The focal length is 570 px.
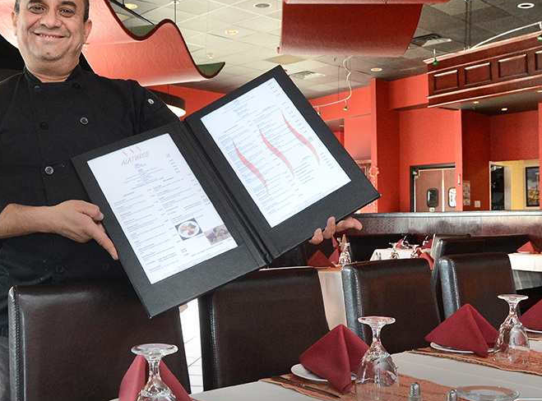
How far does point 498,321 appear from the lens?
2231mm

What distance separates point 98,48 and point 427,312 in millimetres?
4728

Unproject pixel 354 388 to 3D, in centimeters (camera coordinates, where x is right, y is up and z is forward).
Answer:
(18, -40, 122)

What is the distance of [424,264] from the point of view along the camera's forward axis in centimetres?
210

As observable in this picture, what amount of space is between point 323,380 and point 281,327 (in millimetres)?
421

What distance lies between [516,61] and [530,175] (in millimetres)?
4397

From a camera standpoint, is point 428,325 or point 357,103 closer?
point 428,325

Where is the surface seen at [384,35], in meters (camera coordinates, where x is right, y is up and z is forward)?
(1.02, 1.48, 5.18)

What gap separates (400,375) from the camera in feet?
4.42

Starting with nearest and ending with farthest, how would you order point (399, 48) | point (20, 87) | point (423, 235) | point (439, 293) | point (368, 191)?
point (368, 191) < point (20, 87) < point (439, 293) < point (399, 48) < point (423, 235)

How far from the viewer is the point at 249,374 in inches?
62.7

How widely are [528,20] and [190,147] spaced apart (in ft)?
25.3

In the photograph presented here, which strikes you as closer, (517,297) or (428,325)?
(517,297)

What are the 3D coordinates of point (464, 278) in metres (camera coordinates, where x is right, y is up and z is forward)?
(0.73, -0.30, 2.17)

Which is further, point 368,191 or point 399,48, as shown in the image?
point 399,48

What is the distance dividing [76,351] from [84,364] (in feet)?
0.11

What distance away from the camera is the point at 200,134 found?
127 centimetres

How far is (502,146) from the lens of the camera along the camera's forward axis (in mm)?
11016

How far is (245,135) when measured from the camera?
1263 millimetres

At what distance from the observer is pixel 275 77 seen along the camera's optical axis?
51.9 inches

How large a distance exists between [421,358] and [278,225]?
647 mm

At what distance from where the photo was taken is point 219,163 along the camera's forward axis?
123 cm

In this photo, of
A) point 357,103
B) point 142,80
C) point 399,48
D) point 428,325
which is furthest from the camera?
point 357,103
